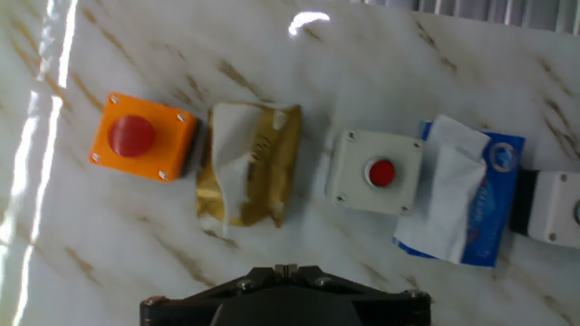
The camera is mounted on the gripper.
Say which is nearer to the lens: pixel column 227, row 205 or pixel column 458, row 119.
Pixel column 227, row 205
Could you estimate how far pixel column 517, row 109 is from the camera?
0.459 m
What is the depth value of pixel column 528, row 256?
0.459 m
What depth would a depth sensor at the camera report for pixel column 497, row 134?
0.412 m
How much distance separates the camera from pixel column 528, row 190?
0.434 m
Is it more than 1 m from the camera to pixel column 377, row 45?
No
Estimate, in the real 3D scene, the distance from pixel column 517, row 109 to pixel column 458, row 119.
0.068 m
